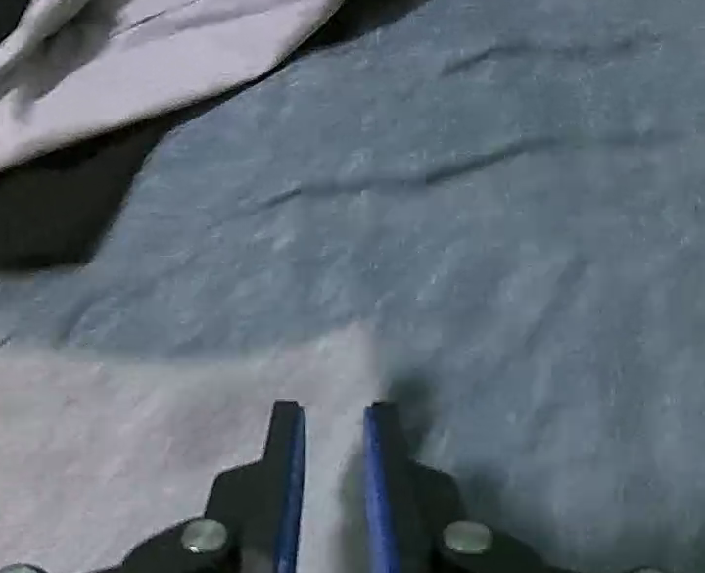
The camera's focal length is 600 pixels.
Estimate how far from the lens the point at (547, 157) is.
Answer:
The photo places the point at (547, 157) at a depth of 243 mm.
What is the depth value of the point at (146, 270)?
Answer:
The point at (146, 270) has a depth from the camera of 246 mm.
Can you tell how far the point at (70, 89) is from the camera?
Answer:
Looking through the camera, the point at (70, 89) is about 302 mm away.
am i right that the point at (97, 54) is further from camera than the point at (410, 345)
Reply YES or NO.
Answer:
YES.
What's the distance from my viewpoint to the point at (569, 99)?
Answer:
Looking through the camera, the point at (569, 99) is about 264 mm away.
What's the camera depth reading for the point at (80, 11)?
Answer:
From where the picture was taken, the point at (80, 11) is about 322 mm away.
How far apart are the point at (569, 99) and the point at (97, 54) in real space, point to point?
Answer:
From the point at (569, 99) to the point at (97, 54) it is 264 mm.
